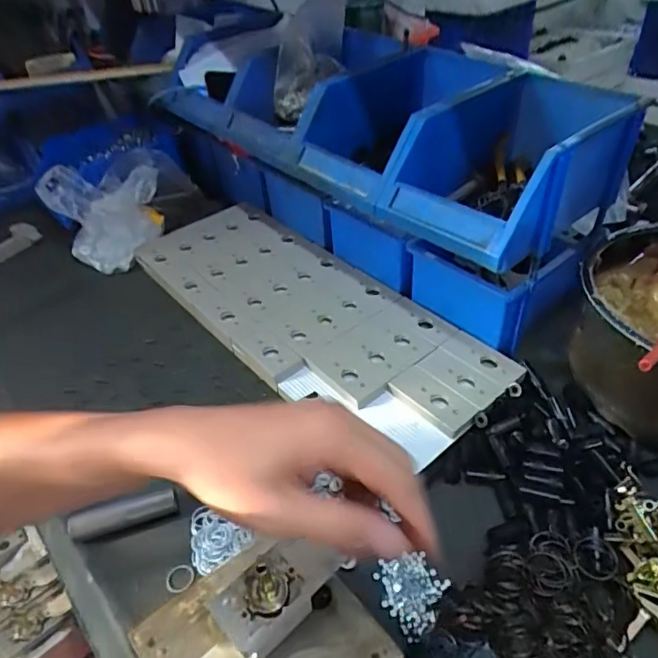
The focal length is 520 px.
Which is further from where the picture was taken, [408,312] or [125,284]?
[125,284]

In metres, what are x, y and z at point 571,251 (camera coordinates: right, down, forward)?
(0.282, -0.090, 0.607)

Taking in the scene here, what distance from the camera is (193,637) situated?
394mm

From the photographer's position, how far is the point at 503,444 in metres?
0.512

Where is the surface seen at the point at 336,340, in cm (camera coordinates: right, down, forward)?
(0.9, 1.5, 63.9)

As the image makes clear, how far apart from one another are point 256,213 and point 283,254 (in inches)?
4.65

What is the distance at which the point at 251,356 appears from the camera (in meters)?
0.631

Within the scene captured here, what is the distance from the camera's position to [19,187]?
917 mm

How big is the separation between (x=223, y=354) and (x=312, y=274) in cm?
17.8

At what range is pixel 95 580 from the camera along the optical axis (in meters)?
0.452

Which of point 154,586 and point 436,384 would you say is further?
point 436,384

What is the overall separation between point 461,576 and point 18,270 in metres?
0.774

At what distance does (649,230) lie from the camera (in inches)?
23.40

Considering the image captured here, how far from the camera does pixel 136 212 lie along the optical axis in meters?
0.788

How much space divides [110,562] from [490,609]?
32.5 centimetres

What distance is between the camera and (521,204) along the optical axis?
467 mm

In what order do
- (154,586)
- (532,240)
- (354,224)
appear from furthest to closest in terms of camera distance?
(354,224) > (532,240) > (154,586)

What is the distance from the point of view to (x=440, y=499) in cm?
49.2

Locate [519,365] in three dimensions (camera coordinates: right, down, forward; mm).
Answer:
(216, 41, 590)

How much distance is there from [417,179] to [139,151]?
527mm

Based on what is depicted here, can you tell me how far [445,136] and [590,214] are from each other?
0.191 metres

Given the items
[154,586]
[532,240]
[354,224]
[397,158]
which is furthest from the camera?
[354,224]

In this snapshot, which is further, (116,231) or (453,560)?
(116,231)
